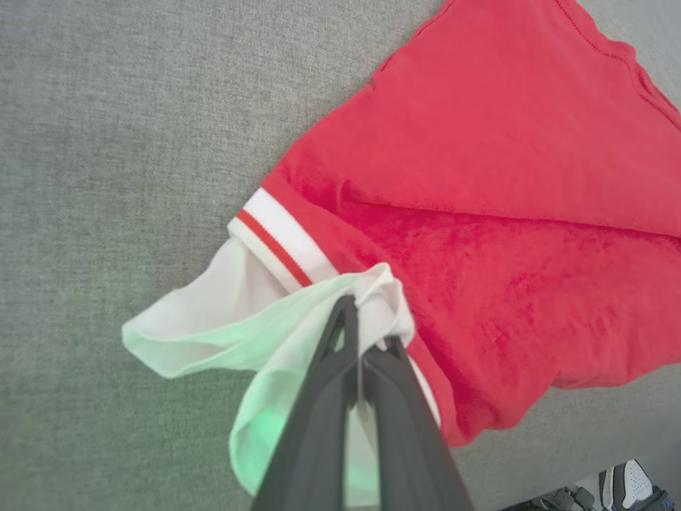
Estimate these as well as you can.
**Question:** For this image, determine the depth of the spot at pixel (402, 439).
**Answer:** 6.1 centimetres

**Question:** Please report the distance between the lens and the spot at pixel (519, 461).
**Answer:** 18.7 centimetres

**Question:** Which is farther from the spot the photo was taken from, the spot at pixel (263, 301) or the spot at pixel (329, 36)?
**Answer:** the spot at pixel (329, 36)

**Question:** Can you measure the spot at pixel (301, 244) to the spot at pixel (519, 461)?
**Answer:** 18.0 centimetres

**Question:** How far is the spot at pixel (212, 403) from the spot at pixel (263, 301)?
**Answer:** 4.5 centimetres

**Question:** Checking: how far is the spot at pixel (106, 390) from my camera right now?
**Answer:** 12.0 centimetres

